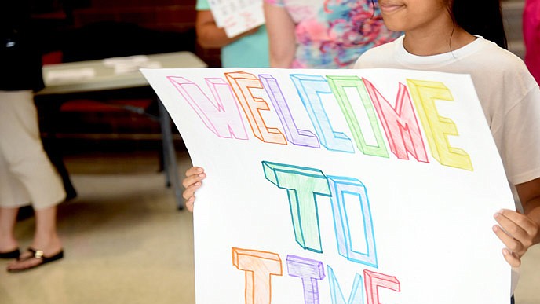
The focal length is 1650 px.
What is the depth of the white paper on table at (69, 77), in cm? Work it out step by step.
Endpoints: (44, 76), (95, 74)
Real size ≈ 22.9 cm
Size in the image = √((95 - 44)² + (76 - 74)²) = 51 px
Depth = focal length × real size / size in the image = 1650 × 22.9 / 51 = 740.9 cm
